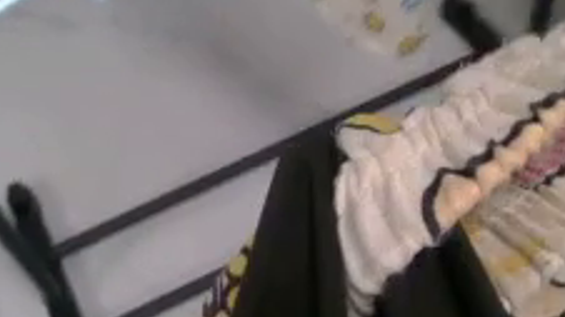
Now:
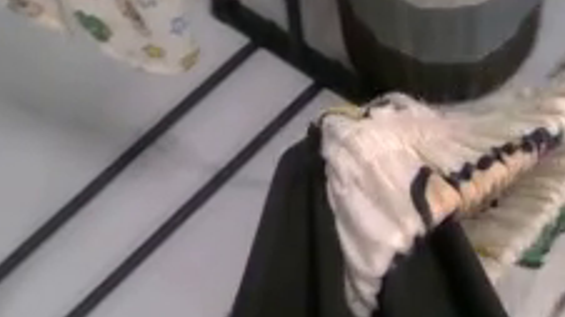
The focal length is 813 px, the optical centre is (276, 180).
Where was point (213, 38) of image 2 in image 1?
[440, 33]
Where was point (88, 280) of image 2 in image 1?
[225, 253]
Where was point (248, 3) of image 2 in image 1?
[483, 13]
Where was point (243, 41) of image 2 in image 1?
[466, 50]
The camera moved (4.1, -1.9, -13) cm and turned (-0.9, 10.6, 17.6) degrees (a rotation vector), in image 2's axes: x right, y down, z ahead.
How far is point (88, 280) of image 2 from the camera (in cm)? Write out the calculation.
Same point in image 1: (225, 253)
Lens distortion: small
Without the rotation = (225, 253) rotated by (0.9, -10.6, -17.6) degrees = (97, 278)
Shift in x = 97 - 88 = 9 px, too small to triangulate
Estimated depth ≈ 116.3 cm
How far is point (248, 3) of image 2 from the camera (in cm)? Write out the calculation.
Same point in image 1: (483, 13)
Lens distortion: small
Without the rotation = (483, 13) rotated by (0.9, -10.6, -17.6) degrees = (271, -27)
Shift in y = -27 - 3 = -30 px
Pixels from centre = -27 - 180 = -207 px
Depth = (focal length · move down - pixels from centre · move ahead) / shift = (813 · (-1.9) - (-207) · (-13)) / (-30) = (-1544.7 - 2691) / (-30) = -4235.7 / (-30) = 141.2 cm
